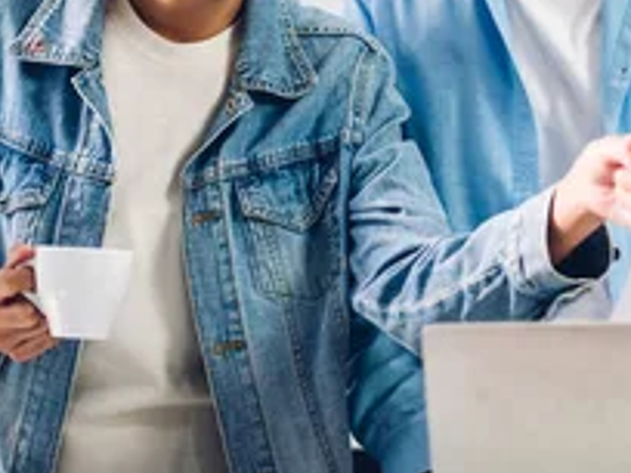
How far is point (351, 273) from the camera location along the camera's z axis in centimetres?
186

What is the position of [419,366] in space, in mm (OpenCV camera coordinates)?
(93, 117, 1880)

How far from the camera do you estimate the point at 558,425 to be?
1.28m

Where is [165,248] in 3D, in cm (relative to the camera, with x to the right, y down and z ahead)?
(-13, 1, 186)

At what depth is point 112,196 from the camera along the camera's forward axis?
6.16ft

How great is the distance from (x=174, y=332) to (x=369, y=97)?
0.92 feet

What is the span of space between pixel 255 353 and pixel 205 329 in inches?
1.9

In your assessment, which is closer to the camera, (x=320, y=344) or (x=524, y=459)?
(x=524, y=459)

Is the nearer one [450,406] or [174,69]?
[450,406]

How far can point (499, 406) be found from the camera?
1.29 m

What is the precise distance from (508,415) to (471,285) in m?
0.36

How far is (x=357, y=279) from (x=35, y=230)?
0.29m

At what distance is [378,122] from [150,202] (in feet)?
0.72

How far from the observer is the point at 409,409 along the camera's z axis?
1.85 metres

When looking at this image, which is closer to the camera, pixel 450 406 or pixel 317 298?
pixel 450 406

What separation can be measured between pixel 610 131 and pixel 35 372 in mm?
580

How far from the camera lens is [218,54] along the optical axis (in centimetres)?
192

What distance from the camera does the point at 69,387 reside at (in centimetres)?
182

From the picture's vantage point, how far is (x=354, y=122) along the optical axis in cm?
188

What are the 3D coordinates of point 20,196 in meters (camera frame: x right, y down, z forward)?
(-0.26, -0.04, 1.87)

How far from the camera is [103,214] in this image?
186 cm
